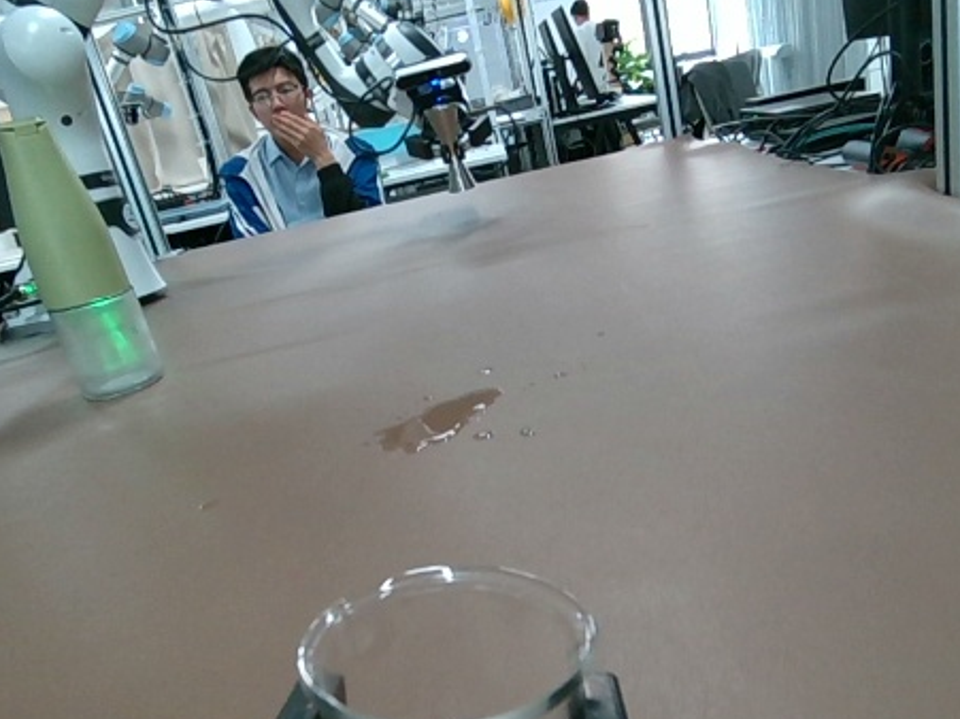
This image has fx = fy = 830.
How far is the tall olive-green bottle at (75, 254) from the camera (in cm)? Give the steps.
Actual size ≈ 6.5 cm
Opposite edges: (32, 273), (109, 240)
Size in pixels = √((109 - 32)² + (273 - 240)²) = 84 px
Depth = focal length · actual size / size in pixels = 830 · 6.5 / 84 = 64.2 cm
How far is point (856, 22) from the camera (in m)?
1.349
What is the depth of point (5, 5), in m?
1.019
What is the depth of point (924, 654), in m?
0.237
